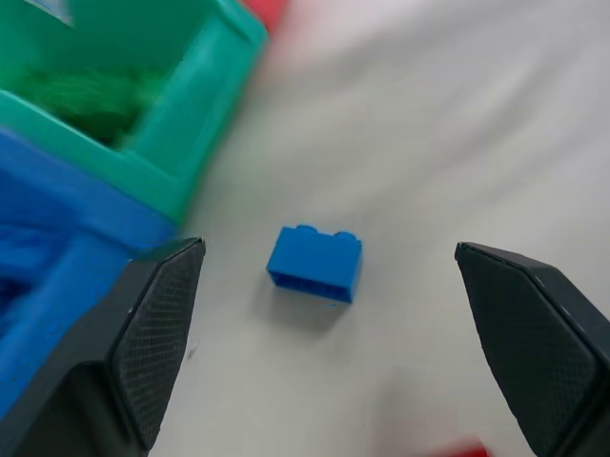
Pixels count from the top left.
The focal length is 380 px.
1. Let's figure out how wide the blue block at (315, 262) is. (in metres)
Best guess: 0.024 metres.
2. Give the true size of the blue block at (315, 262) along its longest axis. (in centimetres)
Looks like 3.5 centimetres.
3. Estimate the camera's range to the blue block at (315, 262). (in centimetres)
I'd estimate 14.6 centimetres.
